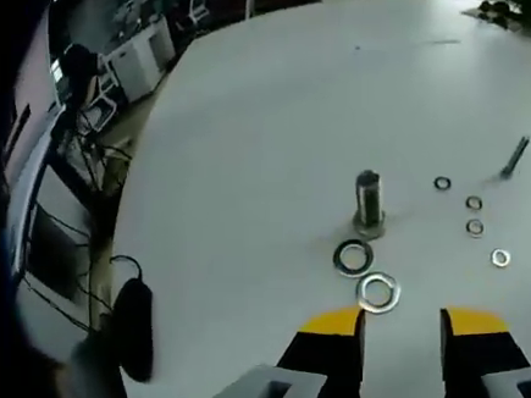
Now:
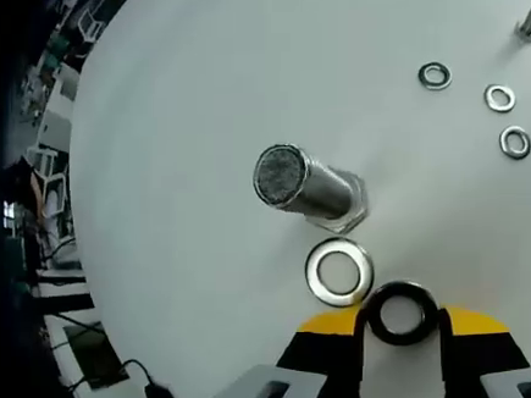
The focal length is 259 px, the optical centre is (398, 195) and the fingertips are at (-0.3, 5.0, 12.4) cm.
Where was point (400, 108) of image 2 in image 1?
[418, 193]
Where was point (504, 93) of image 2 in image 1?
[479, 202]
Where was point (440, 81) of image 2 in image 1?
[444, 187]
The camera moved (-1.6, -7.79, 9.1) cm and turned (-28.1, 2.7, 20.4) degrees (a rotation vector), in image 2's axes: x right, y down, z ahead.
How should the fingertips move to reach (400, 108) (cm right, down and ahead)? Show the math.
Same point in image 1: (418, 193)
Lens distortion: too large to triangulate
Depth ≈ 13.7 cm
Right of the camera ≈ 0.1 cm
Down from the camera ≈ -4.8 cm
From the fingertips = (right, down, depth) - fingertips = (0.1, -4.8, 13.7) - (-0.3, 5.0, 12.4) = (0.4, -9.8, 1.3) cm
If I closed now, would that point be between the fingertips? no
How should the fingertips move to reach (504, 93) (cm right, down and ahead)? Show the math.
Same point in image 1: (479, 202)
Lens distortion: too large to triangulate
Depth ≈ 13.7 cm
Right of the camera ≈ 6.4 cm
Down from the camera ≈ -6.1 cm
From the fingertips = (right, down, depth) - fingertips = (6.4, -6.1, 13.7) - (-0.3, 5.0, 12.4) = (6.7, -11.1, 1.3) cm
If I closed now, would that point be between the fingertips? no
